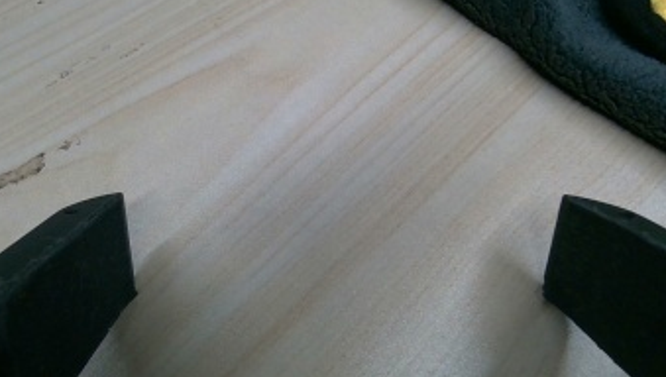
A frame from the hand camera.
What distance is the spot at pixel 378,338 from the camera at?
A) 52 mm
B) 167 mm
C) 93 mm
C
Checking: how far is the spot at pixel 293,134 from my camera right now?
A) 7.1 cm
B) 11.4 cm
B
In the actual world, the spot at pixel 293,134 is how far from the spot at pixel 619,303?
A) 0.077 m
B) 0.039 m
A
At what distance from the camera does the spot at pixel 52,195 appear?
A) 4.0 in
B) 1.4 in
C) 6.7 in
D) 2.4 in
A
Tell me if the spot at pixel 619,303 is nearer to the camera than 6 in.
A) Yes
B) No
A
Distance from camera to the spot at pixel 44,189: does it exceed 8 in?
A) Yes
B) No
B
